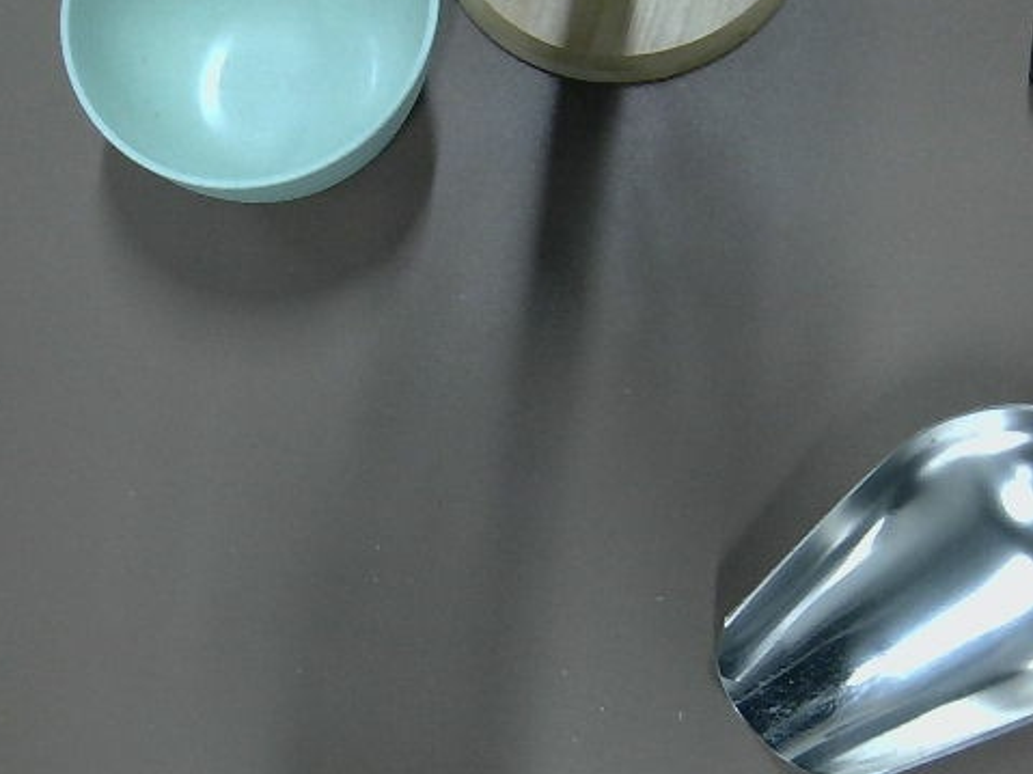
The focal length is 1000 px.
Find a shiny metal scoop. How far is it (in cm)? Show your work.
Pixel: (958, 602)
Opposite edges: (886, 459), (996, 733)
Apparent size = sqrt((996 - 886)**2 + (733 - 459)**2) = 295 px
Actual size ~ 9.6 cm
Depth = focal length * actual size / apparent size = 1000 * 9.6 / 295 = 32.5 cm
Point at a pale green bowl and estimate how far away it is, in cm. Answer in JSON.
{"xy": [255, 83], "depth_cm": 39.3}
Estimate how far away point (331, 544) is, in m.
0.38
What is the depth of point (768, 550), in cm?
36.0
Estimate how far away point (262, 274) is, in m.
0.39
